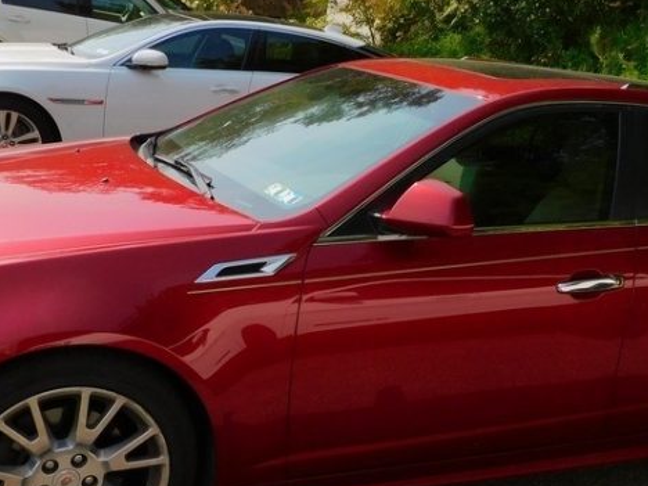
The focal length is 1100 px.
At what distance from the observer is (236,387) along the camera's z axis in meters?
3.25

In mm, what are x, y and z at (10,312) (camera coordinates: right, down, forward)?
(-841, 186, 2967)

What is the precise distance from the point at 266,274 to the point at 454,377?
742mm

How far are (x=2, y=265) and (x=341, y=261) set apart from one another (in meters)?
0.99

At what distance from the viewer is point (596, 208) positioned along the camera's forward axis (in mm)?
3866

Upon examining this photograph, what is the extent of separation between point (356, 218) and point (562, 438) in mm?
1148

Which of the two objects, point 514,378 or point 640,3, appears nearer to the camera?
point 514,378

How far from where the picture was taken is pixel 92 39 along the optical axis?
9.41 m

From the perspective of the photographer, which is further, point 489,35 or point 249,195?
point 489,35

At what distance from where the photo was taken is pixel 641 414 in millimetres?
3972

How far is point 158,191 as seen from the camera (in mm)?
3752

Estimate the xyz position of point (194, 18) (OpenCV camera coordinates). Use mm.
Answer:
(-1083, -1879, 9174)

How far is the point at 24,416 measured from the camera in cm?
305

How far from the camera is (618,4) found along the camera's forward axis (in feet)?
42.3

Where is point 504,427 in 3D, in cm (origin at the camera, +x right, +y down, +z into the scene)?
(61, 62, 371)

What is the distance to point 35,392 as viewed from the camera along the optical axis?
3.01 meters

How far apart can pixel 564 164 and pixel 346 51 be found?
18.9ft

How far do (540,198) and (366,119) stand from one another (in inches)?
27.3

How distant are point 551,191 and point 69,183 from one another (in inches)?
66.3

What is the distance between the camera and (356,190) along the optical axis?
348 centimetres

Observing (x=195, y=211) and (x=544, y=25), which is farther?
(x=544, y=25)
